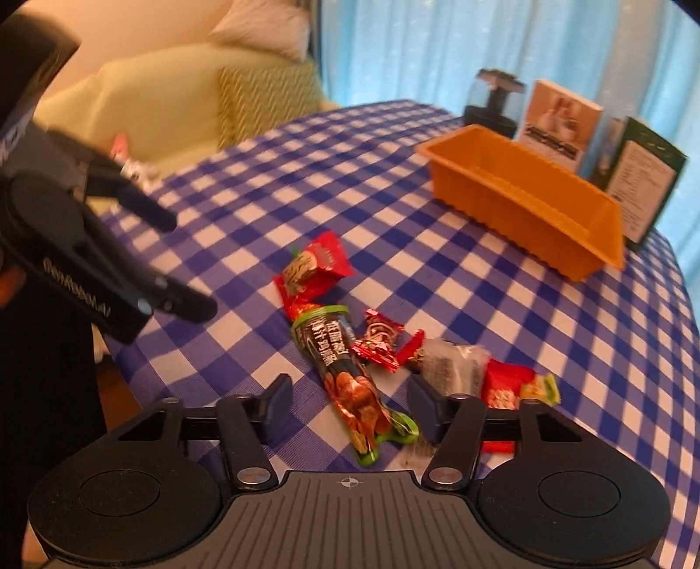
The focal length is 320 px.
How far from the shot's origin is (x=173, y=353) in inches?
8.74

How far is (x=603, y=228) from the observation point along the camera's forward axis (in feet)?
1.144

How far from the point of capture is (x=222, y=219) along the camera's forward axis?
0.333 meters

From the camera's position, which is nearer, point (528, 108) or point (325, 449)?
point (325, 449)

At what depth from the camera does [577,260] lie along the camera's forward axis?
11.55 inches

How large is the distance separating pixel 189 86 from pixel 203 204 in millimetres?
1089

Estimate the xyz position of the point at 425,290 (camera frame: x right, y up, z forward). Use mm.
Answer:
(69, 11, 292)

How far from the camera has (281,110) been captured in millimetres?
1114

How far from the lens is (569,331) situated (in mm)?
275

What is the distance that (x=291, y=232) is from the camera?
329 mm

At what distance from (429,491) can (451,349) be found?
16.1cm

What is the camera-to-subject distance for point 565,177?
1.285 ft

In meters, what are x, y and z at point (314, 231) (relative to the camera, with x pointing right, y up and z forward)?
(-0.036, 0.074, 0.333)

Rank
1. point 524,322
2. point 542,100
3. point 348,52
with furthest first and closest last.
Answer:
point 348,52 > point 542,100 > point 524,322

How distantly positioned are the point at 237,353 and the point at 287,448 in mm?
82

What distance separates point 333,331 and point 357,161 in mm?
319

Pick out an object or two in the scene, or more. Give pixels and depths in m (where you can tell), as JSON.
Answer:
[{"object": "clear packet", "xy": [455, 364]}, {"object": "long dark bar", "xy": [345, 371], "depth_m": 0.203}]

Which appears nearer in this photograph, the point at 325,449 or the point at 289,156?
the point at 325,449
